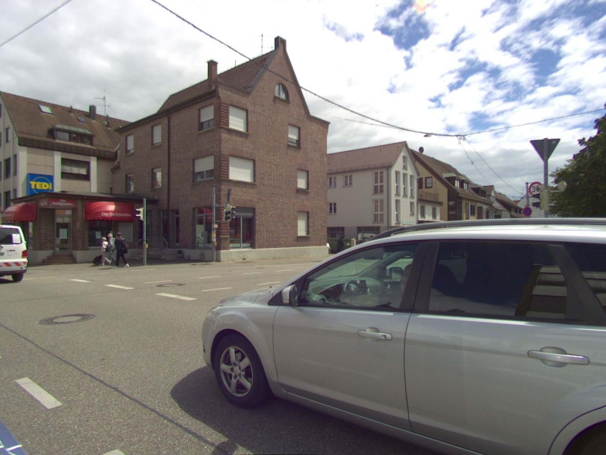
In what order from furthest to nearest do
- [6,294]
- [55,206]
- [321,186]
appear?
1. [321,186]
2. [55,206]
3. [6,294]

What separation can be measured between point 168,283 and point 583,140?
4121cm

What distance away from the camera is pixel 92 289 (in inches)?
411

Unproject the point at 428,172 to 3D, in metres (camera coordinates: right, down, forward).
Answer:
(16.23, -6.93, 49.83)

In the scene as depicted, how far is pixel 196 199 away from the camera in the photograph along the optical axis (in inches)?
892

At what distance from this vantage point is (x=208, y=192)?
21929mm

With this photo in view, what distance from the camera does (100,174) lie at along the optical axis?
37.9 m

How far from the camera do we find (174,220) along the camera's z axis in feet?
81.0

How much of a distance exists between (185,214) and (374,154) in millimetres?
21481

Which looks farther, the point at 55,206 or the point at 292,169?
the point at 292,169

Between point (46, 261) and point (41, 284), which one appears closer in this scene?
point (41, 284)

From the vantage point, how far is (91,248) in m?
25.6

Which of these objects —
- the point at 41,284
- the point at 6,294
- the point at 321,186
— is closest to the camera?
the point at 6,294

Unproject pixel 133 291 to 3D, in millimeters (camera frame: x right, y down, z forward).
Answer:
(-4549, 1663, 9933)

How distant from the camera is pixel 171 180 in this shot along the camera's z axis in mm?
24456

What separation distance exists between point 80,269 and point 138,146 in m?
11.4

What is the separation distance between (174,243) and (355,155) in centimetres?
2211

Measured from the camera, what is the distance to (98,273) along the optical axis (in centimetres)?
1613

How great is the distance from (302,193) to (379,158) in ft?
43.2

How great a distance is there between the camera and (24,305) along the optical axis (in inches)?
308

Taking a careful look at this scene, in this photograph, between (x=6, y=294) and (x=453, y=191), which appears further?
(x=453, y=191)

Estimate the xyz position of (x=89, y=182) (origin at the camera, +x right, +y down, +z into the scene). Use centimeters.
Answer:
(-2123, -433, 3659)

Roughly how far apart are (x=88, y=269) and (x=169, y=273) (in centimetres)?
614
